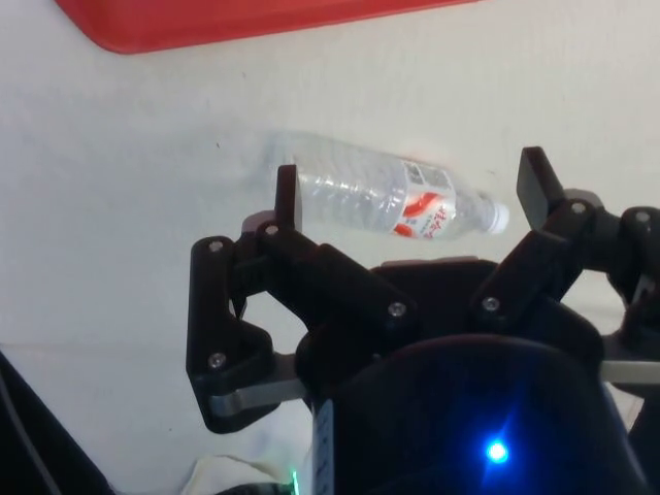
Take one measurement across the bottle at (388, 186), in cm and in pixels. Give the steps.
Actual span ≈ 6.7 cm
Endpoints: (378, 231), (396, 157)
Span in the image = √((396 − 378)² + (231 − 157)²) = 76 px
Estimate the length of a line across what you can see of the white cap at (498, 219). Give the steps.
Actual span ≈ 2.8 cm
Endpoints: (496, 234), (502, 204)
Span in the image = √((502 − 496)² + (234 − 204)²) = 31 px
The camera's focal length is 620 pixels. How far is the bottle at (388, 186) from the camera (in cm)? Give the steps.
Depth = focal length × actual span ÷ span in the image = 620 × 6.7 ÷ 76 = 54.7 cm
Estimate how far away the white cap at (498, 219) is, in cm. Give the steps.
Depth = focal length × actual span ÷ span in the image = 620 × 2.8 ÷ 31 = 56.0 cm
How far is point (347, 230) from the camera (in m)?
0.625
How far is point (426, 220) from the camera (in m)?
0.542
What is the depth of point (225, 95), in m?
0.501
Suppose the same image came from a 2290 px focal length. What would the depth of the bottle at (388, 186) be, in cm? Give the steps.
Depth = focal length × actual span ÷ span in the image = 2290 × 6.7 ÷ 76 = 201.9 cm
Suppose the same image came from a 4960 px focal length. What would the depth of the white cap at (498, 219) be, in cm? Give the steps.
Depth = focal length × actual span ÷ span in the image = 4960 × 2.8 ÷ 31 = 448.0 cm
